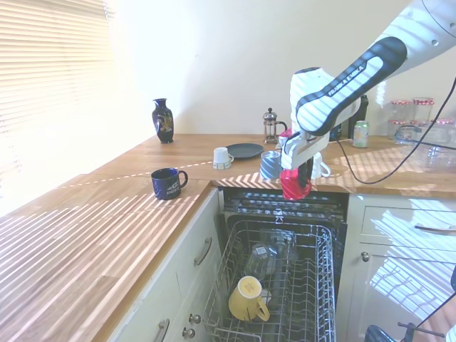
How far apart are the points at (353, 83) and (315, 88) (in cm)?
16.6
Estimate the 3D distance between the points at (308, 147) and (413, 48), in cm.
36.4
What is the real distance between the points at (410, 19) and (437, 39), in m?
0.06
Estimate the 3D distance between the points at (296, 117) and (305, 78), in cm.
11.7
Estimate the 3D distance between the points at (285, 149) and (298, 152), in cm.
4.7
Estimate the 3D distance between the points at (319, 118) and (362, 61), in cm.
13.6
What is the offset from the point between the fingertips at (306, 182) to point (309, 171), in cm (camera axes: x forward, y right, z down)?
-2.7, 0.3, -3.6
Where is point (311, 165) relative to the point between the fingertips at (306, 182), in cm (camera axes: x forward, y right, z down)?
-3.2, 0.6, -5.4
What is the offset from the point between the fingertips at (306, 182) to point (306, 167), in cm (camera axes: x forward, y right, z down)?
-4.6, -1.0, -4.7
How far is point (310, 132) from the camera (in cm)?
64.5
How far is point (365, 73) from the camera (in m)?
0.53
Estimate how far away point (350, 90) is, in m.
0.55
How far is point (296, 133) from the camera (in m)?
0.77
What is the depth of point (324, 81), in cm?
68.6
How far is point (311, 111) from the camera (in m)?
0.62
